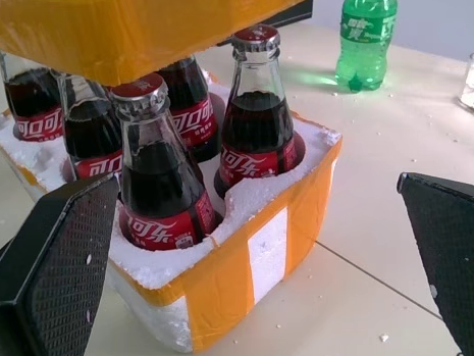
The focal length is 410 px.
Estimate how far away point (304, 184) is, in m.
0.251
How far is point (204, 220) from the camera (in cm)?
22.7
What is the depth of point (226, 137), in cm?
26.1
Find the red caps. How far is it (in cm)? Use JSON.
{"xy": [258, 38], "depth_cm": 21.9}
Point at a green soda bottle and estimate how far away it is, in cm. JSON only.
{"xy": [366, 23], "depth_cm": 47.1}
